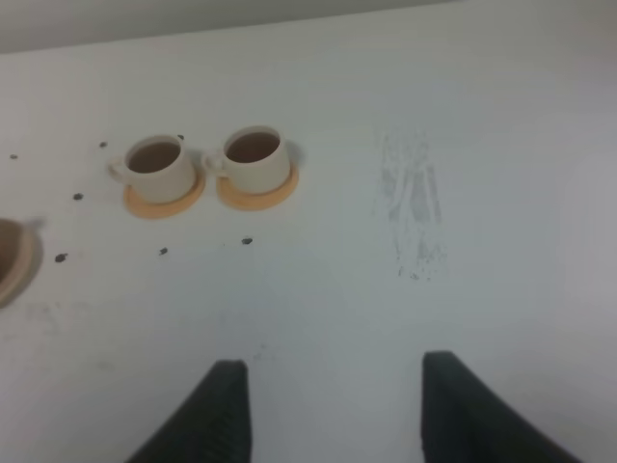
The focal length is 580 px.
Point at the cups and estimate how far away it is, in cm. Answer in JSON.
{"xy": [153, 166], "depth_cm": 51.9}
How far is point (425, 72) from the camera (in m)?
0.596
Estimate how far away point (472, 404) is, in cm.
9.2
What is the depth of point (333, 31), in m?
0.675
